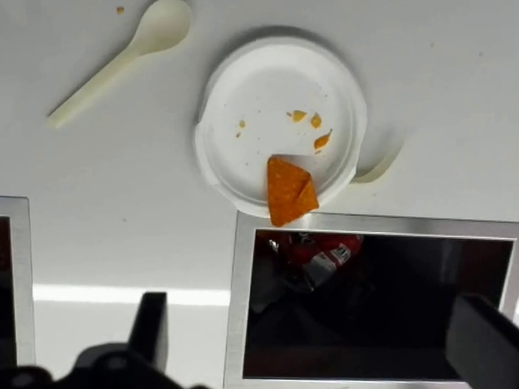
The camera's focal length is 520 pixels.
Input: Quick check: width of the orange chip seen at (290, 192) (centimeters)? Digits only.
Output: 4.1
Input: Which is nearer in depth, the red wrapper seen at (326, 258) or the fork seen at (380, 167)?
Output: fork
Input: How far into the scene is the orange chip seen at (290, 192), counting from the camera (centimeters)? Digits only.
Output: 45.7
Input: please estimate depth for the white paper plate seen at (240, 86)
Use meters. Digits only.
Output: 0.442
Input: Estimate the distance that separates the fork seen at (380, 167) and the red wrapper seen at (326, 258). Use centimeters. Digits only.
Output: 28.1
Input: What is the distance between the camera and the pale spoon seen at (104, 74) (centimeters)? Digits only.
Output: 42.7
